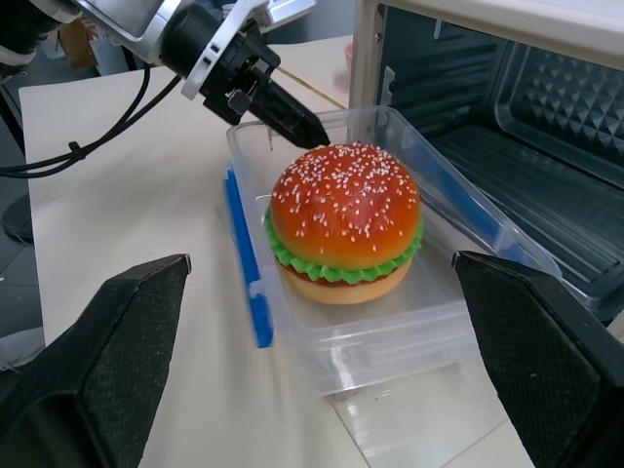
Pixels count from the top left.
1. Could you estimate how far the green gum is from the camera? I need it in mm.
I can't see the green gum here.
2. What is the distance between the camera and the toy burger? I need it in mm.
Roughly 215 mm.
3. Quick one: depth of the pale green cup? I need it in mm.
This photo doesn't show any pale green cup.
